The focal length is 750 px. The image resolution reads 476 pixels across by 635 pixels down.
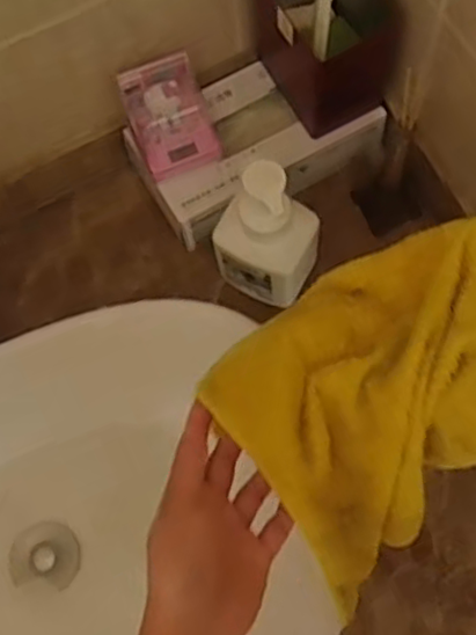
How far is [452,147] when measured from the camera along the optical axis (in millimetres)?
690

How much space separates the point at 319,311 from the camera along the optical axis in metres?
0.510

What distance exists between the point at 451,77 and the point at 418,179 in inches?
5.82

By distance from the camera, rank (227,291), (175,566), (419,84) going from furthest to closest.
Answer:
(227,291) → (419,84) → (175,566)

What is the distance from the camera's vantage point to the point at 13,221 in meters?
0.797

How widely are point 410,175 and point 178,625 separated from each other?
53.9cm

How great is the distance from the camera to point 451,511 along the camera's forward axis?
68.5 centimetres

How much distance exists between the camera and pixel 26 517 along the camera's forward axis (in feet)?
2.223

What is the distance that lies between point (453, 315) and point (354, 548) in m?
0.190

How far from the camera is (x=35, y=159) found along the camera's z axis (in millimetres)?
745

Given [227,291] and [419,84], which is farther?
[227,291]

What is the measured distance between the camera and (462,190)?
2.322 ft

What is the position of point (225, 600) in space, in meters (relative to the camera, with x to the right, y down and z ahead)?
(-0.007, 0.152, 0.397)

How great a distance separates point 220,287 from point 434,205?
0.239 metres

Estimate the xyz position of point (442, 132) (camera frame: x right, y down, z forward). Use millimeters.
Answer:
(191, -171, 691)

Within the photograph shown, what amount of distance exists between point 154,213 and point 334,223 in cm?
19.4

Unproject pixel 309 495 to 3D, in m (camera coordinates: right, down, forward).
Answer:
(0.044, 0.109, 0.452)

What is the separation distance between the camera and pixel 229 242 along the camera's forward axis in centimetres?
67.8

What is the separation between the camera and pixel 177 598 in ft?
1.263

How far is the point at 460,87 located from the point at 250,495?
15.32 inches

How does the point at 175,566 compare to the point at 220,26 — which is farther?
the point at 220,26

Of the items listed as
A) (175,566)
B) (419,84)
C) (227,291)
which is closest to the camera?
(175,566)
